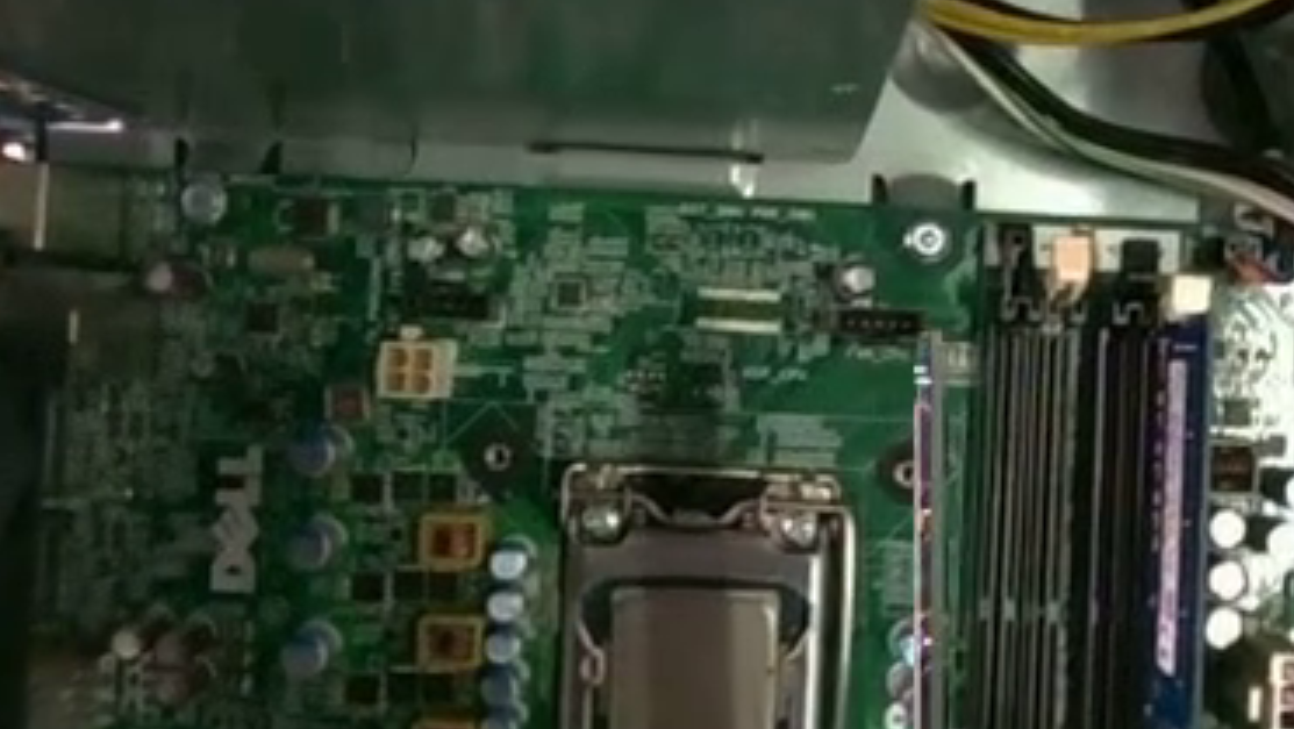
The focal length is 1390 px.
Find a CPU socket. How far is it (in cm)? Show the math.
Position in the image: (699, 573)
Endpoints: (564, 663), (836, 667)
Apparent size = sqrt((836 - 564)^2 + (667 - 663)^2) = 272 px
Actual size ≈ 4.9 cm
Depth = focal length * actual size / apparent size = 1390 * 4.9 / 272 = 25.0 cm
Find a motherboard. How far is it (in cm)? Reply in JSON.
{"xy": [528, 549], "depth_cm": 24.8}
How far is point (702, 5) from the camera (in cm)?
14.8
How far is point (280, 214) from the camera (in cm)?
25.1
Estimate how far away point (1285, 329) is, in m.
0.26
